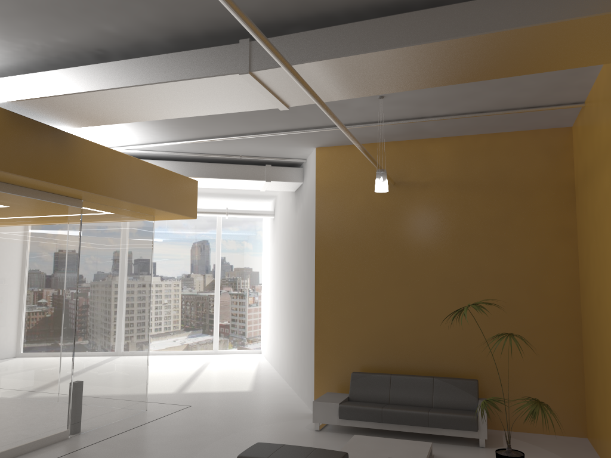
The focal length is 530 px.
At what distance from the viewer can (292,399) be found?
9.86 metres

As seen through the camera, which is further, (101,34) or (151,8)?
(101,34)

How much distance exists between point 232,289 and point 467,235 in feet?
32.4

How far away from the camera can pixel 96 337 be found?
775cm

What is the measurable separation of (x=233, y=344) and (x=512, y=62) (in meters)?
13.5

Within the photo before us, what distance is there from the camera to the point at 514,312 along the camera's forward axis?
7908mm

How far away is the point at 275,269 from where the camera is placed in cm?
1396

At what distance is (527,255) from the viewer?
26.0 feet

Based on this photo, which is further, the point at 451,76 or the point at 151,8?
the point at 451,76

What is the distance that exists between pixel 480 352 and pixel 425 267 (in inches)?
59.6

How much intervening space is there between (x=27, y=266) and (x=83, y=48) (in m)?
2.89

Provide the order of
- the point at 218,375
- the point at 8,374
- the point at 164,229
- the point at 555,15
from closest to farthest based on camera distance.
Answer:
1. the point at 555,15
2. the point at 8,374
3. the point at 218,375
4. the point at 164,229

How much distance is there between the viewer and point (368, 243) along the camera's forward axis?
28.7 ft

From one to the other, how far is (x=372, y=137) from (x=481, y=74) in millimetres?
3671

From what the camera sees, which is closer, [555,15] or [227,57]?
[555,15]

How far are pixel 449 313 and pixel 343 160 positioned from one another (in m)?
3.06

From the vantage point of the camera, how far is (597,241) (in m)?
6.34

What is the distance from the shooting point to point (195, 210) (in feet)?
31.2

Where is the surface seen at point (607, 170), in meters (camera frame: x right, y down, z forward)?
(3.26, -0.64, 5.73)

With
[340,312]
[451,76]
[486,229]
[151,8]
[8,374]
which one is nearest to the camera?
[151,8]

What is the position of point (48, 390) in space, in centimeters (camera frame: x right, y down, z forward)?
(-335, 211, 690)

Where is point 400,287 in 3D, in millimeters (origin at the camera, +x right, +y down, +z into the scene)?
(1529, 944, 8500)

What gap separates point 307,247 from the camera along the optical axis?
382 inches
